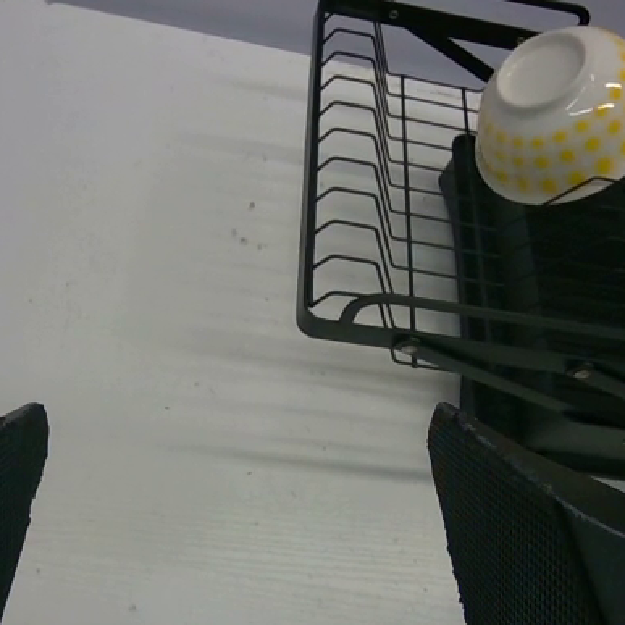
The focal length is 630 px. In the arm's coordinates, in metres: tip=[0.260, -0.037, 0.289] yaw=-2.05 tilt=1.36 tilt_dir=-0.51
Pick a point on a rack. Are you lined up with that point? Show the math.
Rack: at (616, 339)
Spot straight below the gripper: (174, 605)
Error right in the image: about 0.207 m
Error up in the image: about 0.105 m
Image right, in the arm's axes = (cos(yaw), sin(yaw)) = (cos(-2.05), sin(-2.05)) = (-0.461, -0.887)
Image up, in the arm's axes = (-sin(yaw), cos(yaw)) = (0.887, -0.461)
Move = error right * image right + error up * image up = 0.207 * (-0.461, -0.887) + 0.105 * (0.887, -0.461) = (-0.002, -0.232) m
New position = tip + move = (0.260, -0.037) + (-0.002, -0.232) = (0.258, -0.269) m
Distance to move = sqrt((-0.002)^2 + (-0.232)^2) = 0.232 m
Lined up (within 0.02 m)? 0.232 >= 0.02, so no
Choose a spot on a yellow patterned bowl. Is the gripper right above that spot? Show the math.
Yellow patterned bowl: at (569, 113)
Spot straight below the gripper: (174, 605)
Error right in the image: about 0.206 m
Error up in the image: about 0.248 m
Image right, in the arm's axes = (cos(yaw), sin(yaw)) = (cos(-2.05), sin(-2.05)) = (-0.461, -0.887)
Image up, in the arm's axes = (-sin(yaw), cos(yaw)) = (0.887, -0.461)
Move = error right * image right + error up * image up = 0.206 * (-0.461, -0.887) + 0.248 * (0.887, -0.461) = (0.125, -0.297) m
New position = tip + move = (0.260, -0.037) + (0.125, -0.297) = (0.385, -0.334) m
Distance to move = sqrt(0.125^2 + (-0.297)^2) = 0.322 m
Lined up (within 0.02 m)? 0.322 >= 0.02, so no
